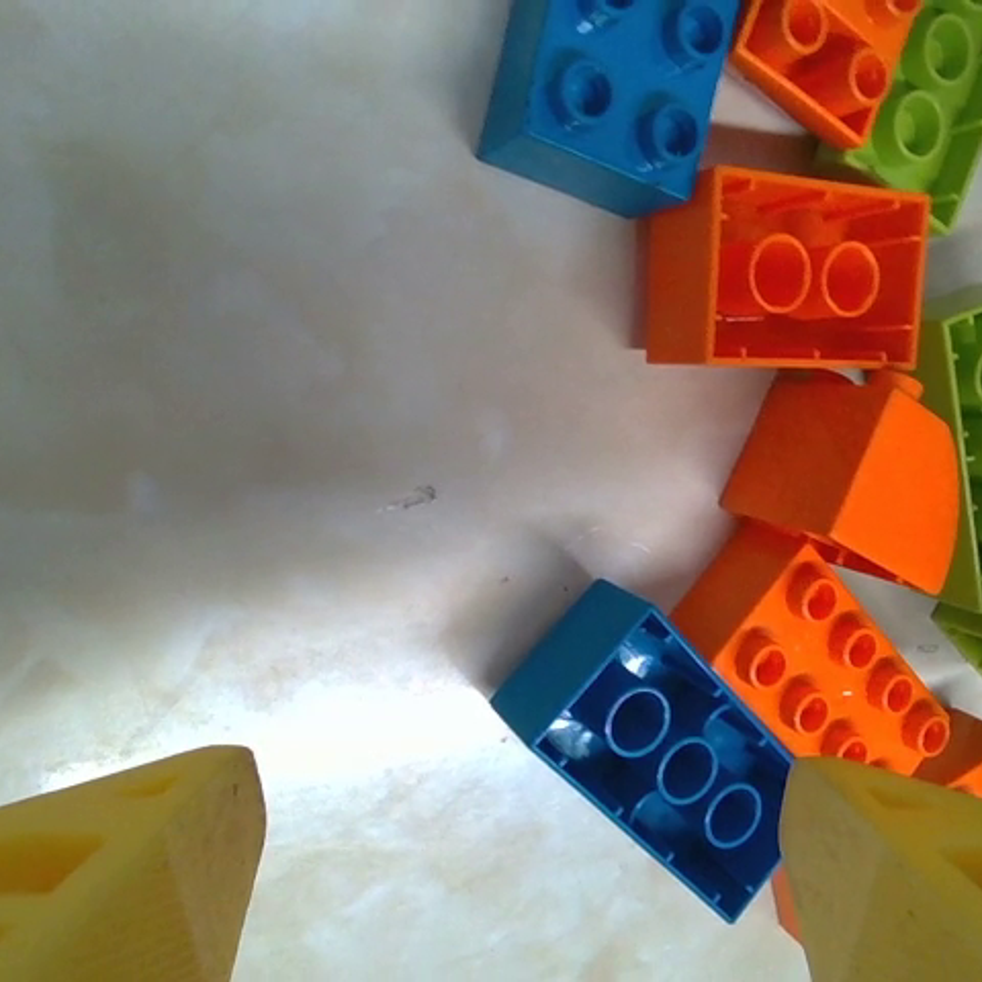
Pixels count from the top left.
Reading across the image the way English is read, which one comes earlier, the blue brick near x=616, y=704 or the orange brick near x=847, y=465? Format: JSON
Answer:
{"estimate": "the blue brick"}
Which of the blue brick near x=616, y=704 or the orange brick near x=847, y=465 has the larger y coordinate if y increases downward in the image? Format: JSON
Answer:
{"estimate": "the blue brick"}
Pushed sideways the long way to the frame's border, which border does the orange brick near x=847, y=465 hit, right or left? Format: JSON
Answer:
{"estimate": "left"}
